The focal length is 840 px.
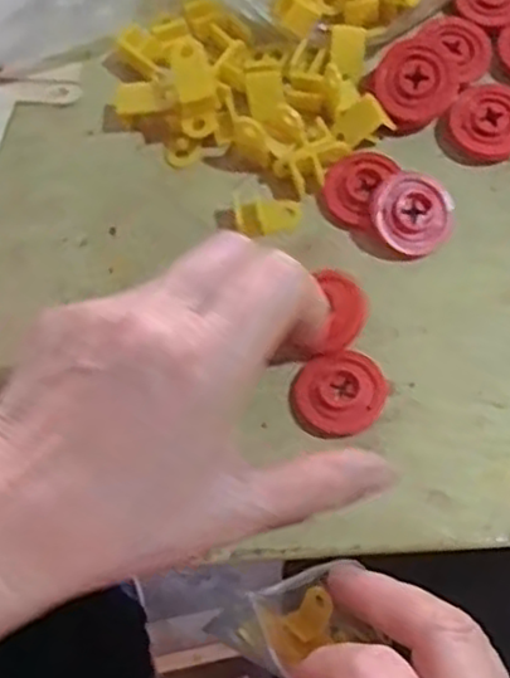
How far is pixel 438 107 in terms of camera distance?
13.51 inches

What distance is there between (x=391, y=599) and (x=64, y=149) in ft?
0.745

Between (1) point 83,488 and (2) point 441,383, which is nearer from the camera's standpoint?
(1) point 83,488

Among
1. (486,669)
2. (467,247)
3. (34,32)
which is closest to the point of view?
(486,669)

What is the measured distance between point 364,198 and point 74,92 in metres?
0.133

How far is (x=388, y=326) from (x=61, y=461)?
0.441 ft

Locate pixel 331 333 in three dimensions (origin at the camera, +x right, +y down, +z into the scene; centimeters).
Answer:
(2.8, -0.1, 30.6)

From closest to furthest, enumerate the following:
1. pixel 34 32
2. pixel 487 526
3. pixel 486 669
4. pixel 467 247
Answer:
pixel 486 669, pixel 487 526, pixel 467 247, pixel 34 32

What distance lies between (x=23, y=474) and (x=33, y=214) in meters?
0.140

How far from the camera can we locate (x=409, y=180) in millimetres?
329

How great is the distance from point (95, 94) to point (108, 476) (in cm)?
19.2

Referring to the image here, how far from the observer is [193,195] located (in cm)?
35.0

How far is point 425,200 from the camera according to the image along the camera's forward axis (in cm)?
32.6

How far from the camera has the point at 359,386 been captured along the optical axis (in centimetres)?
30.3

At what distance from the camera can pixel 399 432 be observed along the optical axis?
0.996 ft

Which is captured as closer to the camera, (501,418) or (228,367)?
(228,367)

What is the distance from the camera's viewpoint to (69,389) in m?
0.256

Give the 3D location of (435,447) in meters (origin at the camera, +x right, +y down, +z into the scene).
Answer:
(0.066, 0.040, 0.300)

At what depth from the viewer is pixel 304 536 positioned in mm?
292

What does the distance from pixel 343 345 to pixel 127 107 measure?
5.29 inches

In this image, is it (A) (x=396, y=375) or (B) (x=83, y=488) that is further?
(A) (x=396, y=375)

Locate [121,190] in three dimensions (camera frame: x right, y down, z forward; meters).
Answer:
(-0.053, -0.059, 0.357)

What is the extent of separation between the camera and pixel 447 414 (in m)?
0.305
